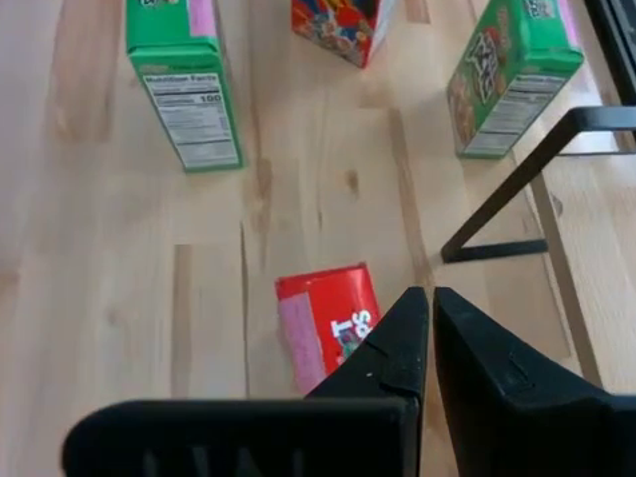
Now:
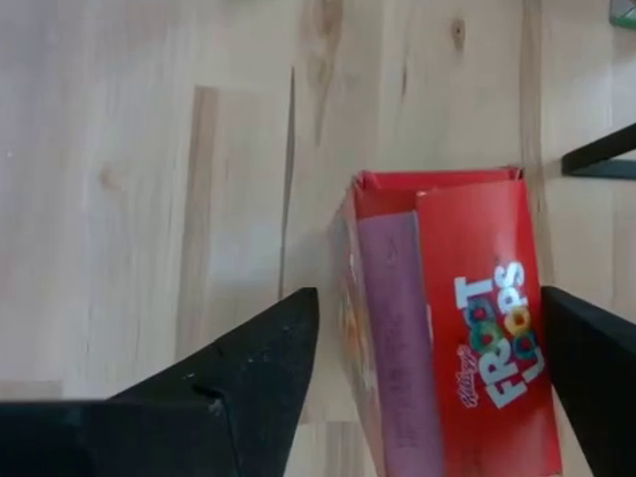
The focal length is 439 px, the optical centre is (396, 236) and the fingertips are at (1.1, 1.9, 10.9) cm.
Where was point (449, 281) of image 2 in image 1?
[328, 323]
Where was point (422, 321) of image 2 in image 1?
[316, 346]
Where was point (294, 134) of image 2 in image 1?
[246, 266]
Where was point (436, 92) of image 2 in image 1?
[343, 222]
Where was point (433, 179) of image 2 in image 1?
[318, 275]
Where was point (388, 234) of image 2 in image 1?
[295, 306]
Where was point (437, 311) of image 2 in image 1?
[323, 339]
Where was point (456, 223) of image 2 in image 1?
[332, 297]
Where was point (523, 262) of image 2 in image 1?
[368, 309]
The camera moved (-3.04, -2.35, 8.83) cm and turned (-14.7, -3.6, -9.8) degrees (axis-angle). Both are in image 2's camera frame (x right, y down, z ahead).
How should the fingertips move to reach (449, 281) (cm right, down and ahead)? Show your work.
Match in image 1: (328, 323)
Lens distortion: small
Without the rotation = (328, 323) rotated by (14.7, 3.6, 9.8) degrees = (353, 199)
Disparity in x = 353 − 449 = -96 px
Pixels from centre = 353 − 396 = -43 px
Depth = (focal length × move right − pixels from centre × move ahead) ÷ disparity = (439 × (-3.04) − (-43) × 8.83) ÷ (-96) = (-1334.56 − (-379.69)) ÷ (-96) = -954.87 ÷ (-96) = 9.9 cm
Right of the camera = (x − centre x) × depth ÷ focal length = (449 − 396) × 9.9 ÷ 439 = 1.2 cm
Down from the camera = (y − centre y) × depth ÷ focal length = (281 − 236) × 9.9 ÷ 439 = 1.0 cm
From the fingertips = (right, down, depth) − fingertips = (1.2, 1.0, 9.9) − (1.1, 1.9, 10.9) = (0.1, -0.9, -1.0) cm
Between the fingers? maybe
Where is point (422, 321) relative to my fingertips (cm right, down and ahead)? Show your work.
Match in image 1: (316, 346)
Lens distortion: small
Without the rotation = (316, 346) rotated by (14.7, 3.6, 9.8) degrees = (339, 219)
Disparity in y = 219 − 321 = -102 px
Pixels from centre = 219 − 236 = -17 px
Depth = (focal length × move down − pixels from centre × move ahead) ÷ disparity = (439 × (-2.35) − (-17) × 8.83) ÷ (-102) = (-1031.65 − (-150.11)) ÷ (-102) = -881.54 ÷ (-102) = 8.6 cm
Right of the camera = (x − centre x) × depth ÷ focal length = (422 − 396) × 8.6 ÷ 439 = 0.5 cm
Down from the camera = (y − centre y) × depth ÷ focal length = (321 − 236) × 8.6 ÷ 439 = 1.7 cm
From the fingertips = (right, down, depth) − fingertips = (0.5, 1.7, 8.6) − (1.1, 1.9, 10.9) = (-0.6, -0.2, -2.3) cm
Between the fingers? yes
